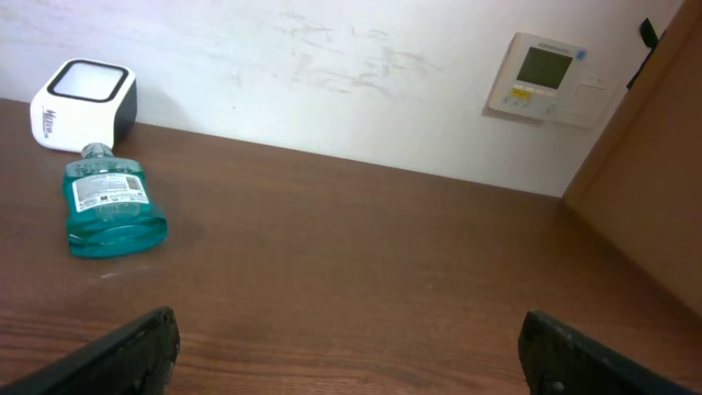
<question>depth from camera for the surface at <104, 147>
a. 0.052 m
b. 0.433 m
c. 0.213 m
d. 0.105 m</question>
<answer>b</answer>
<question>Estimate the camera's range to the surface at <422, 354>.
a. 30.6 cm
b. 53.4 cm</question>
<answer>a</answer>
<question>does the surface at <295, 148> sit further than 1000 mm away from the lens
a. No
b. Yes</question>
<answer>a</answer>
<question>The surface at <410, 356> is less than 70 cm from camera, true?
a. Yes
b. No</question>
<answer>a</answer>
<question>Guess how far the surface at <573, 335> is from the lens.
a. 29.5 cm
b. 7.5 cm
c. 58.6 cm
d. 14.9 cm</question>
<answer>b</answer>
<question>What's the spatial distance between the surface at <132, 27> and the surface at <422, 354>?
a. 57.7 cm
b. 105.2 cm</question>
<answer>a</answer>
